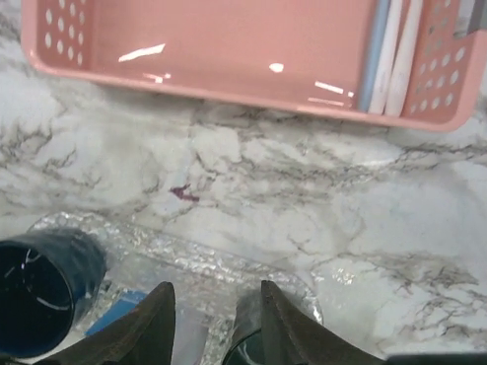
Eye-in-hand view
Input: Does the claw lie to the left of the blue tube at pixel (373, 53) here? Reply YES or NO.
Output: YES
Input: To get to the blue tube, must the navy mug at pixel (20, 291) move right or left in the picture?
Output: right
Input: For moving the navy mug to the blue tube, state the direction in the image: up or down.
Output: up
